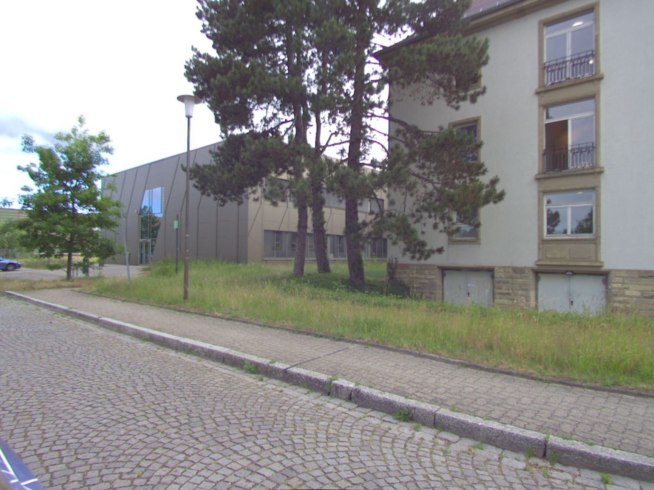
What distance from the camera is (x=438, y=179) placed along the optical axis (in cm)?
1752

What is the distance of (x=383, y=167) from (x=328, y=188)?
2664 millimetres

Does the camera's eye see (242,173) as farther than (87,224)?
No

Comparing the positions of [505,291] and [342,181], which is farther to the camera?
[505,291]

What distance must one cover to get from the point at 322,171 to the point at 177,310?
5.71 metres

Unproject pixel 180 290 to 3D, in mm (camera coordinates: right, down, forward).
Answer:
(-4068, 1218, 11273)

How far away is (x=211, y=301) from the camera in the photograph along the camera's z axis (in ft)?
33.4

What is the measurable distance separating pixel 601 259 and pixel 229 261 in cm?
2299

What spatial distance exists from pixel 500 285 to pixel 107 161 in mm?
18443

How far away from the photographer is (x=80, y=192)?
18551mm

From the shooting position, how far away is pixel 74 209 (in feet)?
59.7

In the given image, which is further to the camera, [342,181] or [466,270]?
[466,270]

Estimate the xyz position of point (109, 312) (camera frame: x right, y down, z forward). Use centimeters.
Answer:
(-539, 163, 1001)

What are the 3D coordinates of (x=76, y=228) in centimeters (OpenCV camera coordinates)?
(-1098, -73, 1765)

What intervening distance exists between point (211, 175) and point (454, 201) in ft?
28.0

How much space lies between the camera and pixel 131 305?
11.3m

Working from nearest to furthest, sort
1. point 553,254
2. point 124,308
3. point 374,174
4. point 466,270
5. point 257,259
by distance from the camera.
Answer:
1. point 124,308
2. point 374,174
3. point 553,254
4. point 466,270
5. point 257,259

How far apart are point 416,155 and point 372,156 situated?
1.57 meters

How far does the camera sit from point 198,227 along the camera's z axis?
33.6m

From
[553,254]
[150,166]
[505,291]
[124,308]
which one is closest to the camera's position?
[124,308]

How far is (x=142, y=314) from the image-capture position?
971 cm

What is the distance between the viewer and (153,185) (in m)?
38.8

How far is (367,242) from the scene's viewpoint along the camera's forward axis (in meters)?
13.4
